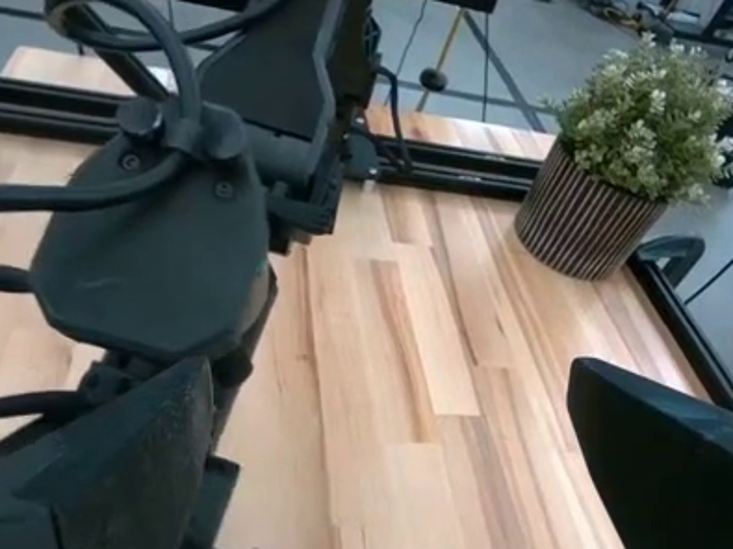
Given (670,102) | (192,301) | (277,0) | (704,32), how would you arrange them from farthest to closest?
(704,32), (670,102), (277,0), (192,301)

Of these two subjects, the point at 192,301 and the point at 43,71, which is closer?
the point at 192,301

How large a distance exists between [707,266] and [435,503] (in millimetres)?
2444

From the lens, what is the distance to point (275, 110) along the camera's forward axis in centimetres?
25.7

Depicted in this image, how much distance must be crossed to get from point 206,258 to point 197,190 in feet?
0.07

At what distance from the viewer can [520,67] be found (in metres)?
3.35

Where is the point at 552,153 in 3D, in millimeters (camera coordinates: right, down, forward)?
(196, -129, 645)

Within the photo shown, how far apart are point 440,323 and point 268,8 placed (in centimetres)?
36.0

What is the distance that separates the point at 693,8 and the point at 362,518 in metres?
5.37

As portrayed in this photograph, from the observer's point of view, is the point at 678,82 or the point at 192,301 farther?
the point at 678,82

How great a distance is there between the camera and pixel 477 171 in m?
0.76

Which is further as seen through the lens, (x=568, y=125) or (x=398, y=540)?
(x=568, y=125)

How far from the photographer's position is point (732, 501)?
71 millimetres

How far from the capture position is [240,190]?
0.17 m

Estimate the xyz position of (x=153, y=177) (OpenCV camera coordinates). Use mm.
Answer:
(-60, -27, 166)

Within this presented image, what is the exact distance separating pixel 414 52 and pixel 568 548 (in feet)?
8.92

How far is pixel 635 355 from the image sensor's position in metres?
0.61

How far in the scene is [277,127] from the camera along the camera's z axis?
0.26 m

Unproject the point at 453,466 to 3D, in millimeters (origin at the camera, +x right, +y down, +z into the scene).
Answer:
(65, 145, 457)

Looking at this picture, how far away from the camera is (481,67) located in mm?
3269

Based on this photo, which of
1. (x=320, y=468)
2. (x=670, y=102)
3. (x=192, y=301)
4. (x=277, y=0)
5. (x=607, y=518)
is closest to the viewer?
(x=192, y=301)

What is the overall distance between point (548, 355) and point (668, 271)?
0.27 meters

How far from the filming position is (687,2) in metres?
4.65
